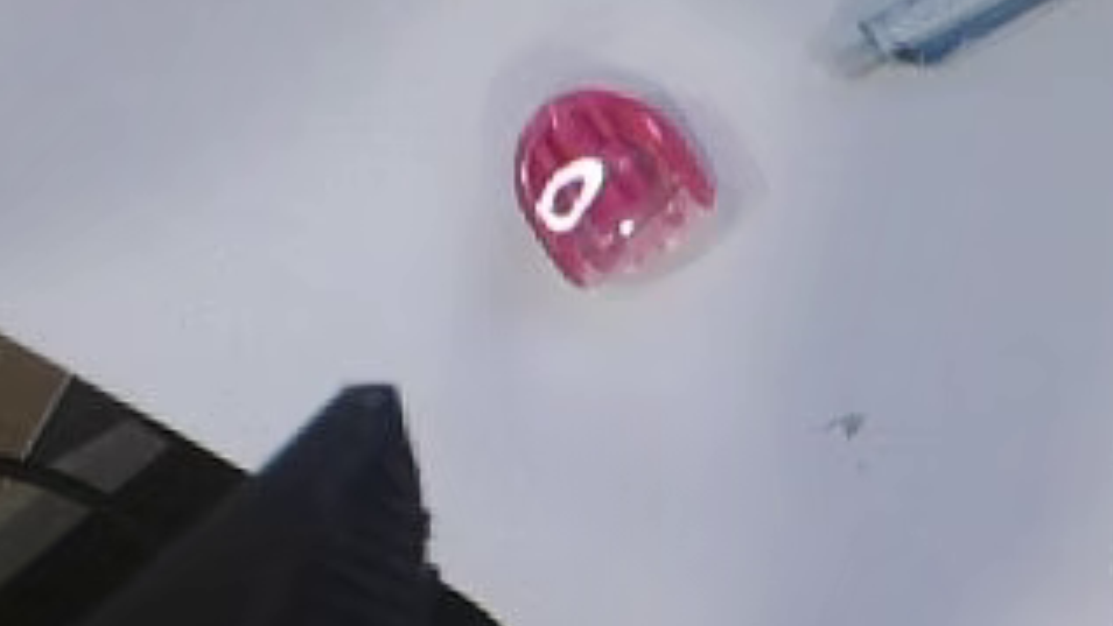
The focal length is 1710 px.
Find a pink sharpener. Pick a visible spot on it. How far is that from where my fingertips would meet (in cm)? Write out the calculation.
Where the fingertips would meet: at (762, 425), depth ≈ 12.1 cm
Pink sharpener: at (614, 183), depth ≈ 36.8 cm
Ahead = object depth − fingertip depth = 36.8 − 12.1 = 24.7 cm
Right of the fingertips ≈ -3.4 cm
Down from the fingertips ≈ 0.0 cm
Straight-line distance = √(ahead² + right² + down²) = √(24.7² + (-3.4)² + 0.0²) = 24.9 cm
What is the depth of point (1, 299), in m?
0.404
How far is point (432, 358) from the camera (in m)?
0.386
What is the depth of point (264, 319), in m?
0.393
